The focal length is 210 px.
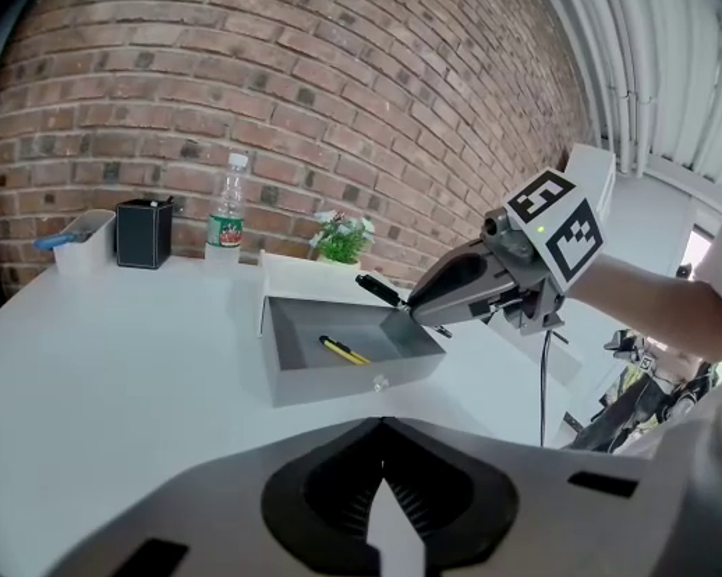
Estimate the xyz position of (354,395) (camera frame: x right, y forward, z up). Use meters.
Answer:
(-0.009, 0.235, -0.128)

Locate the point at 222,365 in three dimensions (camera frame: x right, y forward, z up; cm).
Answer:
(-16.0, 20.8, -8.5)

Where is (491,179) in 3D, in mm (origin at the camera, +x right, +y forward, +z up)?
(518, 727, 459)

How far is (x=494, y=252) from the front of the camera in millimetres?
185

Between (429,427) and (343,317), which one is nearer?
(429,427)

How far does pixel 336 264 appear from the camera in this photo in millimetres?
461

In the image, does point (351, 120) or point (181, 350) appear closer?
point (181, 350)

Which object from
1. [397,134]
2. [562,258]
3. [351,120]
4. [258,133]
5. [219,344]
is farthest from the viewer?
[397,134]

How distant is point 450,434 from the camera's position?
74 millimetres

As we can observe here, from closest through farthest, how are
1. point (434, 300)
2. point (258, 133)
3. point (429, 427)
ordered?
point (429, 427) < point (434, 300) < point (258, 133)

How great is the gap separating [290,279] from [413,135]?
0.536 metres

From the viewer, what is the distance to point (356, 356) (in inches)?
11.25

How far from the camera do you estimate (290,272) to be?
32.5 centimetres

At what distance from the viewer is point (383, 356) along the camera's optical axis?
0.320 m

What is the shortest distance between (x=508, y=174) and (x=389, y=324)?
2.961 feet

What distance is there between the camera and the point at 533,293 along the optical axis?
15.8 centimetres

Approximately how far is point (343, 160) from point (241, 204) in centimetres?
26.9

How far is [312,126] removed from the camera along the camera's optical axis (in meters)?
0.418

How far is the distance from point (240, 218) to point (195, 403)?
12.63 inches

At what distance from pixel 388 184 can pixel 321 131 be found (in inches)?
8.95

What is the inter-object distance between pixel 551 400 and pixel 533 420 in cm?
15.7

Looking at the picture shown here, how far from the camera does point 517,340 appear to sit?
1037mm

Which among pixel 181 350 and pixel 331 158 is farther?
pixel 331 158
